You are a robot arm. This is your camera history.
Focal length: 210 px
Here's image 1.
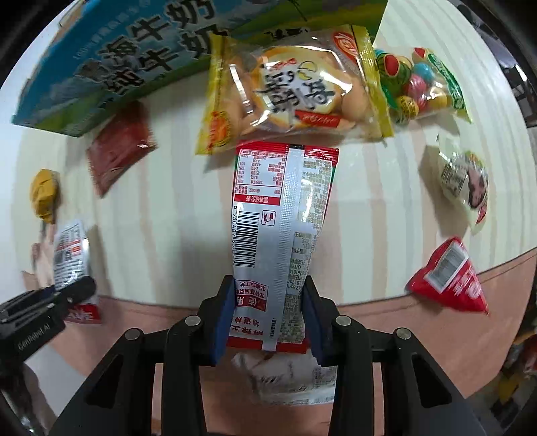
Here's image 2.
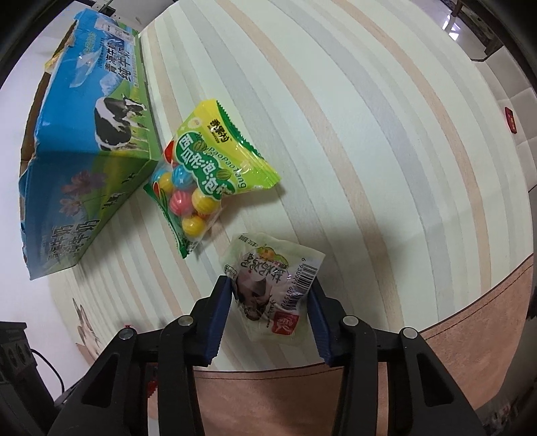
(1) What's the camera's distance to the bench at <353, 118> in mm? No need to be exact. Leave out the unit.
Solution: 109
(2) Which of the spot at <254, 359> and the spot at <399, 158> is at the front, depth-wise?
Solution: spot at <399, 158>
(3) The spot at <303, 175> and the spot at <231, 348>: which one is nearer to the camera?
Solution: spot at <303, 175>
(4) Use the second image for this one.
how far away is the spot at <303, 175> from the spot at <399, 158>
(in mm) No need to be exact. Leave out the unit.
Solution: 63
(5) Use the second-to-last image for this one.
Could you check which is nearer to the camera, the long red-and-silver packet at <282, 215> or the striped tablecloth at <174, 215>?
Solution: long red-and-silver packet
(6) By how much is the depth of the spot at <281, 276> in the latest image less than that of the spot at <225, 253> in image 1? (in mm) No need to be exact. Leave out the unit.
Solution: 54
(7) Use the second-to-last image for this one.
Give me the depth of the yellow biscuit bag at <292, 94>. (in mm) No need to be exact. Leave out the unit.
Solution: 116
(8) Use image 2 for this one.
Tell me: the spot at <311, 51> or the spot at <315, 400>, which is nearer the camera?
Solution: spot at <311, 51>
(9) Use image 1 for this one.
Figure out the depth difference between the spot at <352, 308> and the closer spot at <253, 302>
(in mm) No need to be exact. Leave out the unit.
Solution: 40
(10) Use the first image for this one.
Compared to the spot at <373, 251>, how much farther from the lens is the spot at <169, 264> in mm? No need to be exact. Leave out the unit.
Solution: 24
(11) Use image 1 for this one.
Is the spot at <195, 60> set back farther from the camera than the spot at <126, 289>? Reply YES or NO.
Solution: NO.
